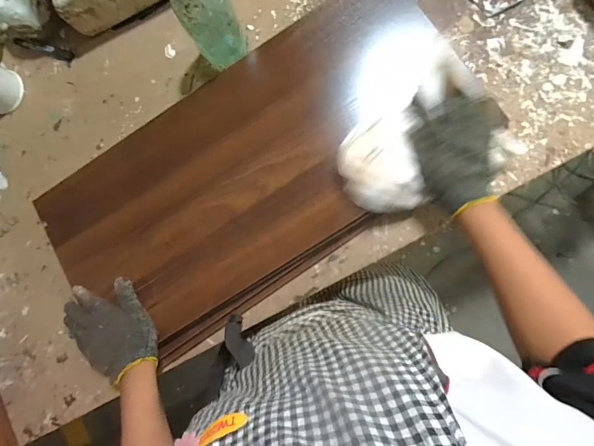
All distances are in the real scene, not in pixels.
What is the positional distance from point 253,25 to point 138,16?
22.5 cm

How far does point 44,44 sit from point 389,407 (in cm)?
79.7

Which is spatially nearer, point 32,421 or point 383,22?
point 383,22

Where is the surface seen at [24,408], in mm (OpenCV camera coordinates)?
(-487, 331, 614)

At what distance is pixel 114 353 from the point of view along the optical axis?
50.3cm

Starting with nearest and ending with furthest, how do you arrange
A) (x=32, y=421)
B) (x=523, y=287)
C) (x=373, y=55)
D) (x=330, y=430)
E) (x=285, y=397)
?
(x=330, y=430) → (x=285, y=397) → (x=523, y=287) → (x=373, y=55) → (x=32, y=421)

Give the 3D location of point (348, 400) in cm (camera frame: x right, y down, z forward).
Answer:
(3.5, 12.2, 24.1)

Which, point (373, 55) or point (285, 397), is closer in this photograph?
point (285, 397)

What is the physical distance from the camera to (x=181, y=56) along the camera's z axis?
610 millimetres

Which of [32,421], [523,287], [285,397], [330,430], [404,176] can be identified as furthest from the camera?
[32,421]

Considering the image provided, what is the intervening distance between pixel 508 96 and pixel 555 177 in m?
0.96

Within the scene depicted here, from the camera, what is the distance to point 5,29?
2.025ft

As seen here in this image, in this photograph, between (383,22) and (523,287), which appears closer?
(523,287)

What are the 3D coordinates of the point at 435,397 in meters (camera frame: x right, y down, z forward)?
(0.091, 0.114, 0.233)

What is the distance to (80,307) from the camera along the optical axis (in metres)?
0.53

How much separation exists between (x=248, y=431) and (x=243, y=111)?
45.2 cm

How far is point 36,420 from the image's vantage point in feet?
1.98

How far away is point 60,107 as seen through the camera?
615mm

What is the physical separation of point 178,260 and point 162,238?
4.5 cm

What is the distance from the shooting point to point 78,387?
59.9 centimetres

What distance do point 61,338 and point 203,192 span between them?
380 mm

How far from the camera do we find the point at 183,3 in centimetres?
44.2

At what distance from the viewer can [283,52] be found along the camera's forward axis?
0.55m
